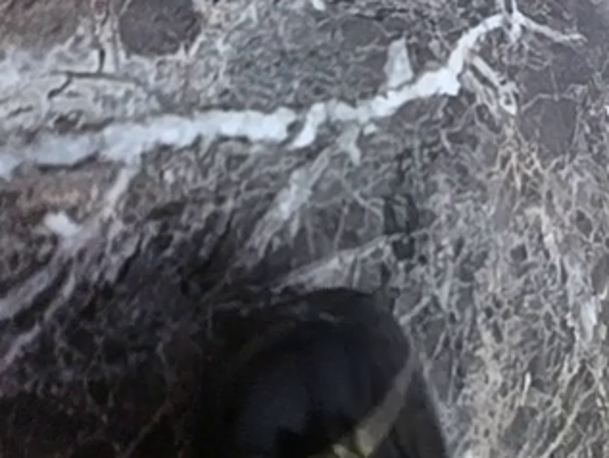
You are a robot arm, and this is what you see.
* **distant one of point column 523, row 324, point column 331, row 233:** Point column 523, row 324
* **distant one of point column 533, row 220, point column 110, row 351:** Point column 533, row 220
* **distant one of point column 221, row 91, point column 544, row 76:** Point column 544, row 76
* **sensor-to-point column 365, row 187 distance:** 13.0 cm
